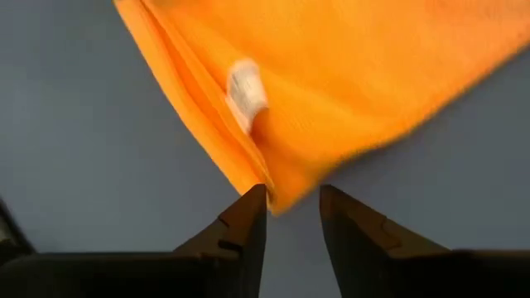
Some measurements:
Operator: longest dimension the small white tag
[a] 1.5 cm
[b] 3.2 cm
[c] 0.7 cm
Robot: [b]
Operator: Tell me how far into the scene the small white tag sits, measured from the camera.
[a] 23.3 cm
[b] 12.2 cm
[c] 6.4 cm
Robot: [b]
